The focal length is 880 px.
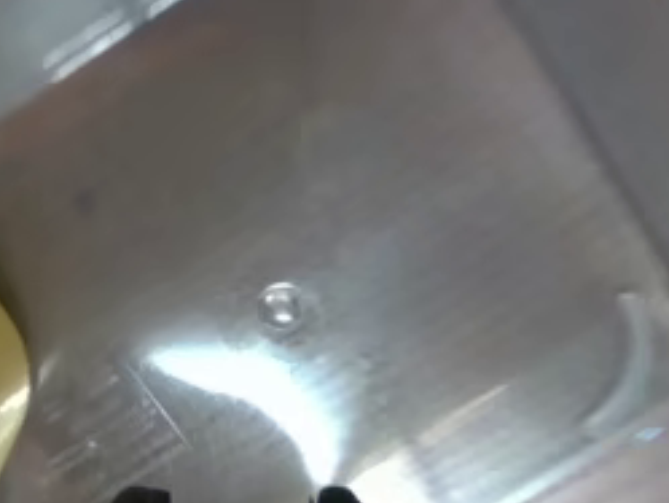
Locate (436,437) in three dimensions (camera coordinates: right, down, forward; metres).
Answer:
(0.026, 0.048, 0.233)

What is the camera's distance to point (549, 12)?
21.7 cm

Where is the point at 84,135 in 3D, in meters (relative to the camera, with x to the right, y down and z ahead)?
(-0.062, -0.029, 0.210)

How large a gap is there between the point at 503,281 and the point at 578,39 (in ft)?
0.20

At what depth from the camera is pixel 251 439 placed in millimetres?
228

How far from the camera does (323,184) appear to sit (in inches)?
8.58

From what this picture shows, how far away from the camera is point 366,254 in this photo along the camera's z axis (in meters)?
0.22

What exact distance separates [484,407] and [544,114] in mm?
76

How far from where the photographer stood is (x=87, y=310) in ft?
0.71

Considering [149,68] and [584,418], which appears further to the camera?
[584,418]

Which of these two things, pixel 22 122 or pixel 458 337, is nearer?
pixel 22 122

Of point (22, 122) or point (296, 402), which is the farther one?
point (296, 402)

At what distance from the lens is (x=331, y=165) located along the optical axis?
217mm

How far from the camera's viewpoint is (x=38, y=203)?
211mm

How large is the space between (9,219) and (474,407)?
12.8 centimetres

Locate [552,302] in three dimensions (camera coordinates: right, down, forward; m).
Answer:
(0.054, 0.013, 0.230)

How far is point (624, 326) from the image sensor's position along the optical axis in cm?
23.3

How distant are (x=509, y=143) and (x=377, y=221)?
0.123 feet

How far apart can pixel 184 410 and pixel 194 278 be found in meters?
0.04

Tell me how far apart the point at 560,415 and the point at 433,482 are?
3.7 cm

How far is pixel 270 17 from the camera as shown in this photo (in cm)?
20.9
